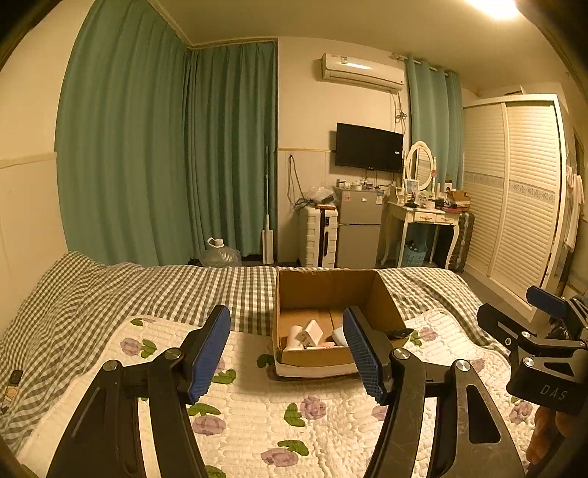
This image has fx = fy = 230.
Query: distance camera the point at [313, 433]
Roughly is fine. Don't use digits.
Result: Twenty-five centimetres
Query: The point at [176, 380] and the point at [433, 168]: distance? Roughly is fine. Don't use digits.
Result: Two hundred sixty-three centimetres
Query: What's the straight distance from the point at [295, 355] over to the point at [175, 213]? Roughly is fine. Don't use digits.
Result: One hundred eighty-eight centimetres
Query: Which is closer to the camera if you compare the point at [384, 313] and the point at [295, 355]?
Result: The point at [295, 355]
